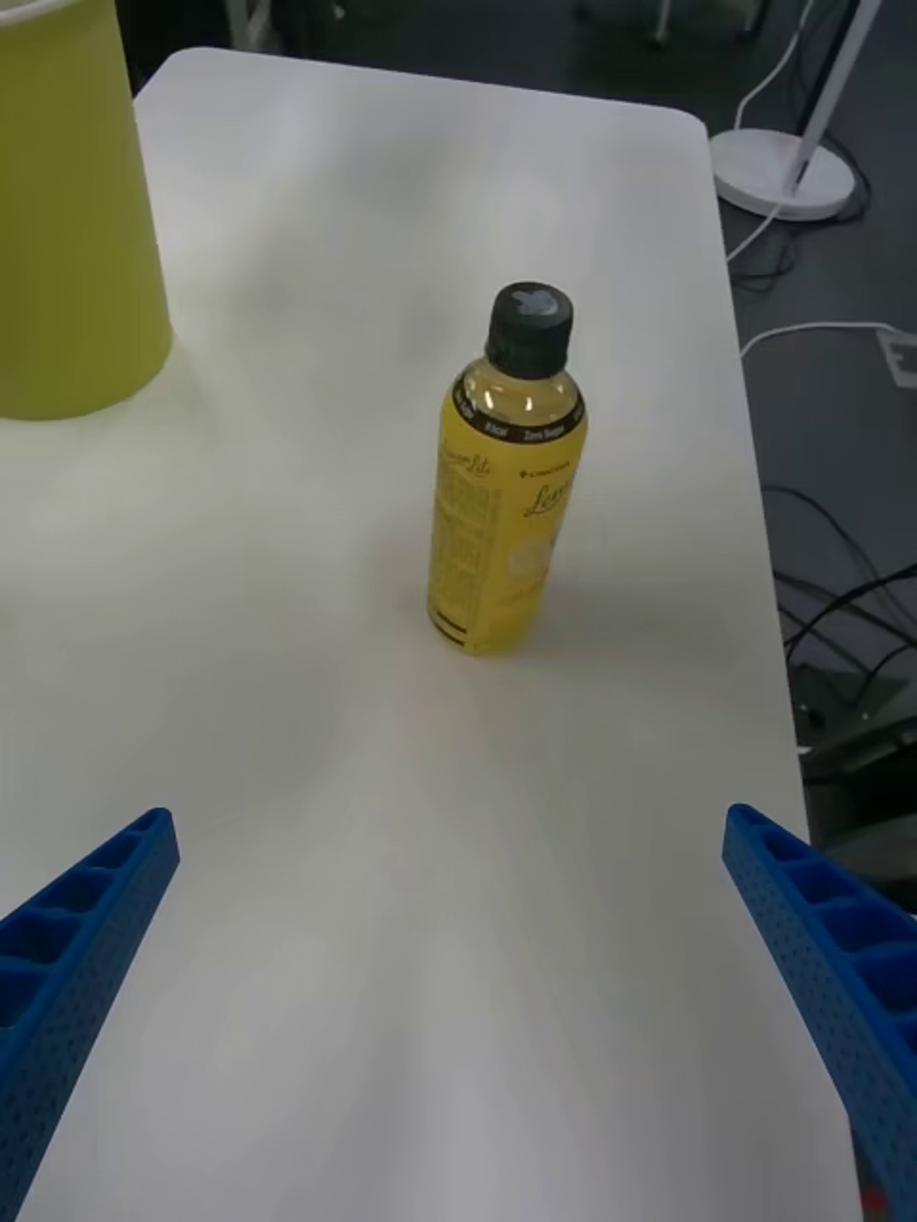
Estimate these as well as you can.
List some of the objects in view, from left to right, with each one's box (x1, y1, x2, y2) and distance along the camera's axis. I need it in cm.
- yellow bottle: [0, 0, 172, 418]; 46.9 cm
- yellow bottle: [428, 283, 586, 655]; 29.4 cm
- white lamp stand: [711, 0, 881, 221]; 221.1 cm

